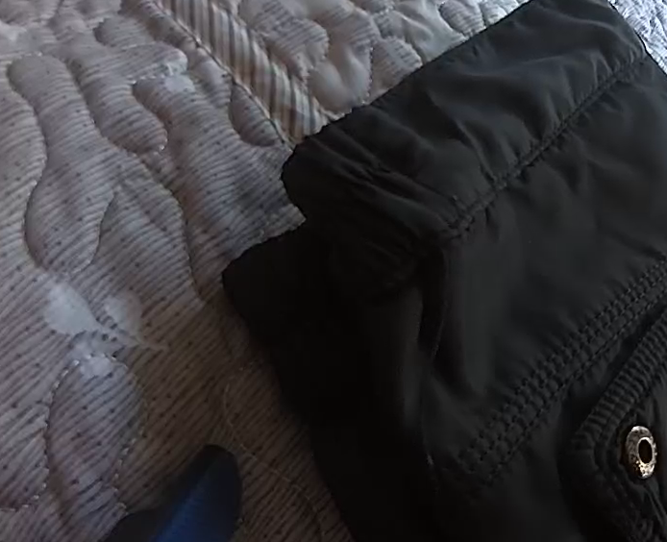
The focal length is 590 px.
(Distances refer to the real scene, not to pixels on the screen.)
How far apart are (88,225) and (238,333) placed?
0.135 ft

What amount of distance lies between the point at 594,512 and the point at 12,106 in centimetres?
15.9

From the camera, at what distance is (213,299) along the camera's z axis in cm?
12.9

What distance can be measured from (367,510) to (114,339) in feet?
0.200

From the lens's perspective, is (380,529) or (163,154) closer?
(380,529)

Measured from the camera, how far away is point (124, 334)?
0.116 meters

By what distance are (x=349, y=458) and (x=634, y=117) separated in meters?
0.121

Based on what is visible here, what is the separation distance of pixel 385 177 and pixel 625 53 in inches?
3.95

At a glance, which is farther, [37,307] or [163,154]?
[163,154]

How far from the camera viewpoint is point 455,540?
0.095 metres

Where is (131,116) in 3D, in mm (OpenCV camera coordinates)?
(-52, -38, 139)

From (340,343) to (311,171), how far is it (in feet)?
0.113

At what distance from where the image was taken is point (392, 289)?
0.104 metres

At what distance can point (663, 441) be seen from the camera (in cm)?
11.1

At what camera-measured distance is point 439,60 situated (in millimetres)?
141

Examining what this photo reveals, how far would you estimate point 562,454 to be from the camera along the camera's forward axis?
4.15 inches

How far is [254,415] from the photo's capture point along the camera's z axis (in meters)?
0.121

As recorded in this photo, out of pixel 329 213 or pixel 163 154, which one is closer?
pixel 329 213

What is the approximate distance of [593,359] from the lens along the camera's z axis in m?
0.117

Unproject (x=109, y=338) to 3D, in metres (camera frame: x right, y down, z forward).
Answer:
(-0.047, 0.013, 0.115)

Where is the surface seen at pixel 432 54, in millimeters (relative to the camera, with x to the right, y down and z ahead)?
(31, -72, 185)
